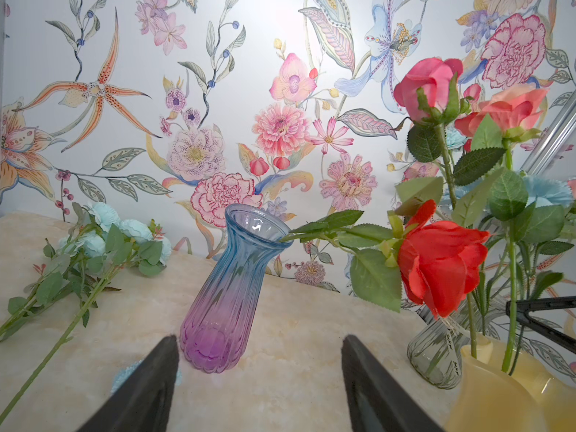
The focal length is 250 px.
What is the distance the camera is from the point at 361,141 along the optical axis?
1.951 feet

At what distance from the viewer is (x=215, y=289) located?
328 millimetres

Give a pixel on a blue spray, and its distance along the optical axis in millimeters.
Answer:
(118,229), 394 millimeters

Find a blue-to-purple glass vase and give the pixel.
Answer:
[217,313]

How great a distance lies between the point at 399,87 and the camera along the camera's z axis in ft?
0.855

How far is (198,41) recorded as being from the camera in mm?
433

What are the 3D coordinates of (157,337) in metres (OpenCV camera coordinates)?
(-0.199, 0.173, 0.356)

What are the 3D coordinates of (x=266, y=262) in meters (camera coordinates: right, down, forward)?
(-0.031, 0.057, 0.327)

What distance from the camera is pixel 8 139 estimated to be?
1.297 ft

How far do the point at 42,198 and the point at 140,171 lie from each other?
0.200 metres

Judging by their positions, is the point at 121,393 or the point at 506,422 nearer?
the point at 121,393

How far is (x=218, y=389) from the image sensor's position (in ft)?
1.109

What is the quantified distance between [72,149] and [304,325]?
1.883ft

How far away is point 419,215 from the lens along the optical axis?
217mm

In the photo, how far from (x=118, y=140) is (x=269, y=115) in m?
0.307

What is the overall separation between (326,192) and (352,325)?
309 millimetres

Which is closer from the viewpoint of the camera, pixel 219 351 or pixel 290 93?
pixel 219 351

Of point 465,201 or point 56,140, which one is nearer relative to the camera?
point 465,201

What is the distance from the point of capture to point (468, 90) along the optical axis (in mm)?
628
